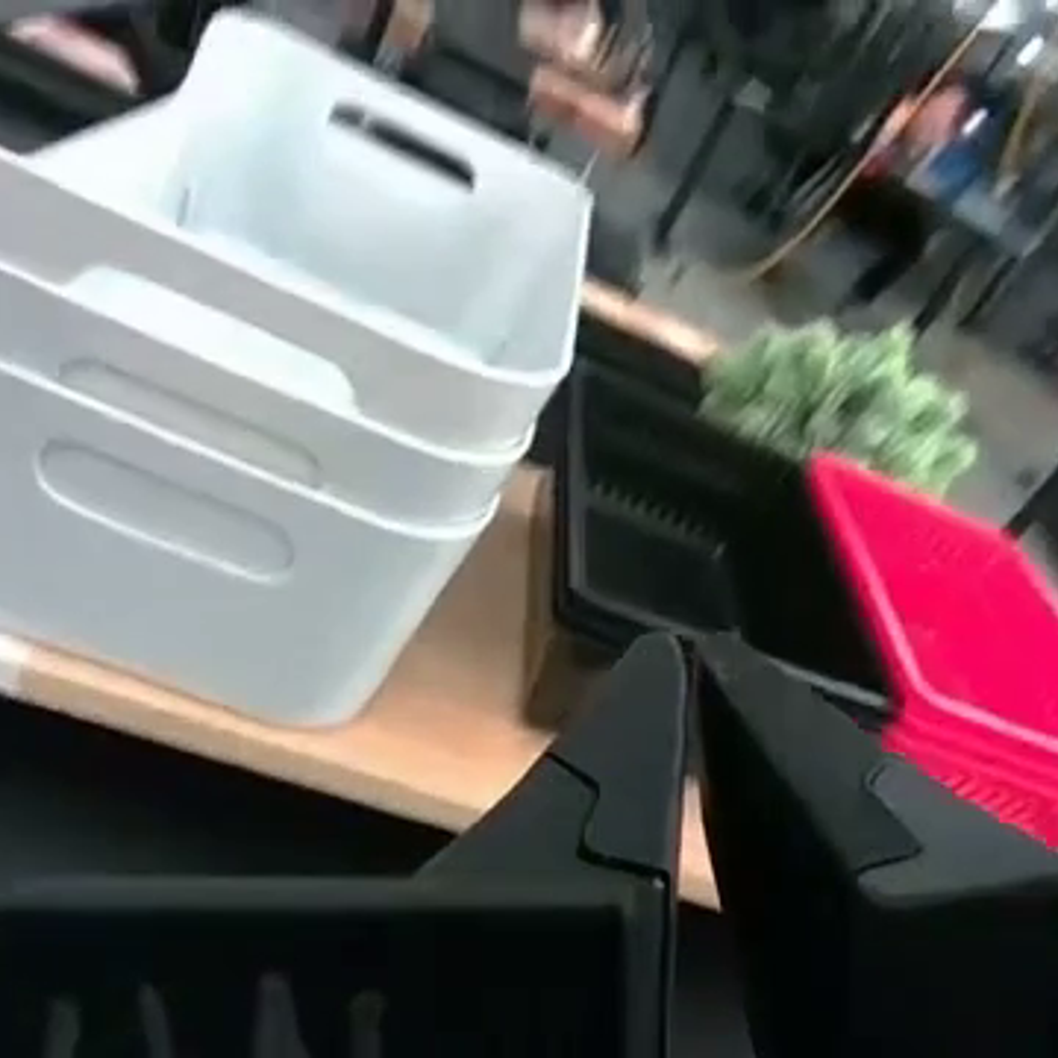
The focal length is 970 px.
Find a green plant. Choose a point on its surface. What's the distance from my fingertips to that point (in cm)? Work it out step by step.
Where the fingertips would meet: at (719, 696), depth ≈ 10.9 cm
Green plant: at (841, 398), depth ≈ 49.0 cm
Ahead = object depth − fingertip depth = 49.0 − 10.9 = 38.1 cm
Right of the fingertips ≈ 9.9 cm
Down from the fingertips ≈ -8.7 cm
Total distance = √(ahead² + right² + down²) = √(38.1² + 9.9² + (-8.7)²) = 40.3 cm
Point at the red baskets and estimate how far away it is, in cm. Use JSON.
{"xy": [974, 662], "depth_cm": 44.6}
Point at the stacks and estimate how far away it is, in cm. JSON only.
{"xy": [242, 351], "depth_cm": 19.8}
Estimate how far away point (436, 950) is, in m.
0.035
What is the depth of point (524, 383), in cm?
20.7
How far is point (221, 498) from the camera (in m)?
0.217
